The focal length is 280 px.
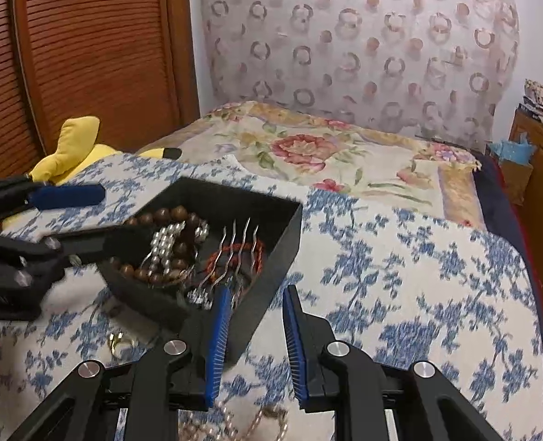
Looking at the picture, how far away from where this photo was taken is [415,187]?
2.906 ft

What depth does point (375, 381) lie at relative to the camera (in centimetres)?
6.5

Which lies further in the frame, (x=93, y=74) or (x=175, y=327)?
(x=93, y=74)

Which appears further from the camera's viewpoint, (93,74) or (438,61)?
(438,61)

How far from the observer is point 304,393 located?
68mm

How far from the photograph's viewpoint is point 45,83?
608 mm

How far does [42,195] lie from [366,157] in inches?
42.66

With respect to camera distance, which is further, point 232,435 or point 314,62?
point 314,62

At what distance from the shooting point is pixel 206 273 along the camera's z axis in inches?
9.40

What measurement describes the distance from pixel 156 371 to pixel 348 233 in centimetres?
25.4

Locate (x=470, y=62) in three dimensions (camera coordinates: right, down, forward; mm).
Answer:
(1330, -1042, 1317)

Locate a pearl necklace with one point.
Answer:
[232, 439]

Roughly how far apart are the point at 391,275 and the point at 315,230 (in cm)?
9.2

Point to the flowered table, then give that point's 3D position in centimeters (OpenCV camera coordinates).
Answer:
(419, 291), at (13.6, 6.4, 22.8)

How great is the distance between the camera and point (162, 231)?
25.7 cm

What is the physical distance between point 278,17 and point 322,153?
1.318 metres

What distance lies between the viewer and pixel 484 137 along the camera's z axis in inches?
60.50

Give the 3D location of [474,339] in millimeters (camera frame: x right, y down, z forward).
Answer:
(175, 100, 182)

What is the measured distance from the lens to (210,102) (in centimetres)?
223.6
